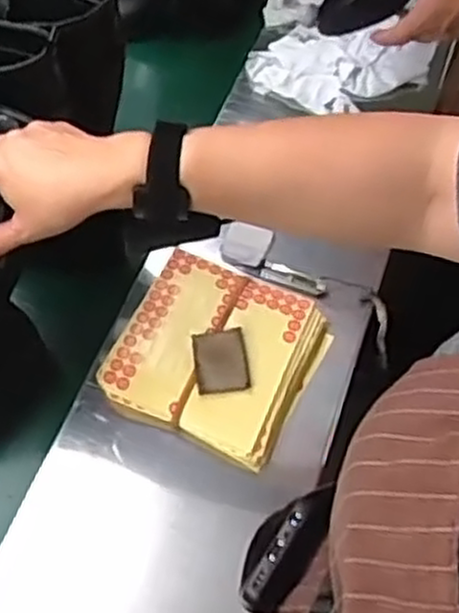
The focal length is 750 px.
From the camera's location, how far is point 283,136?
465 millimetres

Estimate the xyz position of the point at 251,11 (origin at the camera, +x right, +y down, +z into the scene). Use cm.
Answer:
(3.2, -41.3, 101.8)

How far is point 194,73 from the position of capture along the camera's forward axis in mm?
1032

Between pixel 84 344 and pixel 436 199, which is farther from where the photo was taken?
pixel 84 344

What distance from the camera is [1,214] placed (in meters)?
0.516

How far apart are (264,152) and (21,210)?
17.1 cm

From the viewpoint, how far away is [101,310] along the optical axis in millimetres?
779

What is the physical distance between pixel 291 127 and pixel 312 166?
3.0cm

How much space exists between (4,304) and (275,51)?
50.1cm

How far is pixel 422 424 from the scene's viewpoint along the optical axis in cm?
30.9

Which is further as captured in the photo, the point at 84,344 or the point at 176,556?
the point at 84,344

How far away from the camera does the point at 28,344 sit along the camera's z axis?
2.525 feet

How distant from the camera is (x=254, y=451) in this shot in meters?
0.725

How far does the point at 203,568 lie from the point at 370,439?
0.395m

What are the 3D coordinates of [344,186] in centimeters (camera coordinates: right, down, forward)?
(7.0, -7.5, 46.8)

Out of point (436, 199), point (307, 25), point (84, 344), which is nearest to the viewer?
point (436, 199)

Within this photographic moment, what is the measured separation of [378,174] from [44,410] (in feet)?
1.566

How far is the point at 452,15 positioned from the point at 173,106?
45.7 cm

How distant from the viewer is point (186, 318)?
77.7 cm

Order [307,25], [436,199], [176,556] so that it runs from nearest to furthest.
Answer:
1. [436,199]
2. [176,556]
3. [307,25]

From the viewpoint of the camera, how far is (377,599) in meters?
0.302

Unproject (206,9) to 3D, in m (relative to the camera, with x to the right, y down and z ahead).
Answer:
(-0.030, -0.394, 0.959)
